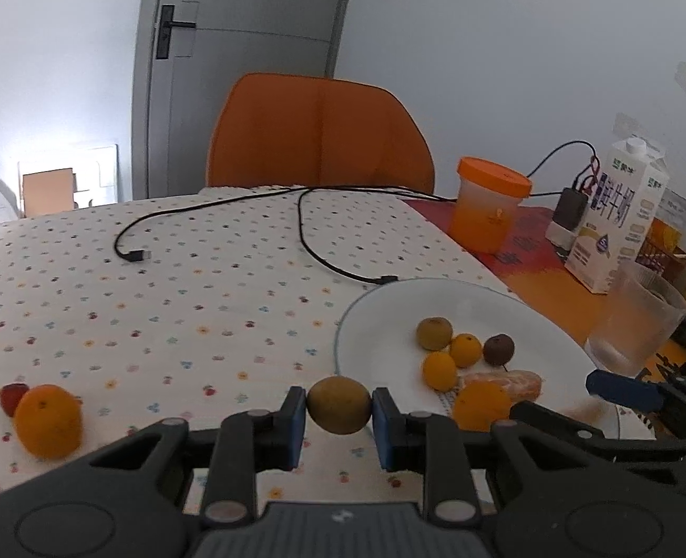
Question: Depth reading at the small olive-brown round fruit at [338, 406] (centimeters)? Just the number.
Answer: 13.4

Question: Depth reading at the dark red-brown fruit at [498, 349] (centimeters)? Just the number.
Answer: 28.2

Question: Depth reading at the orange chair at [320, 130] (centimeters)? Just the number.
Answer: 77.2

Question: Depth reading at the peeled segment at [519, 384] (centimeters)? Just the number.
Answer: 24.1

Question: Depth reading at the similar brown fruit at [433, 333] (centimeters)? Just the number.
Answer: 28.3

Question: Depth reading at the red fruit at [12, 397] (centimeters)? Just the number.
Answer: 16.4

Question: Which is at less depth: point [420, 159] or the white plate at [382, 315]?
Answer: white plate at [382, 315]

Question: Which is closer: point [362, 411], point [502, 196]?
Answer: point [362, 411]

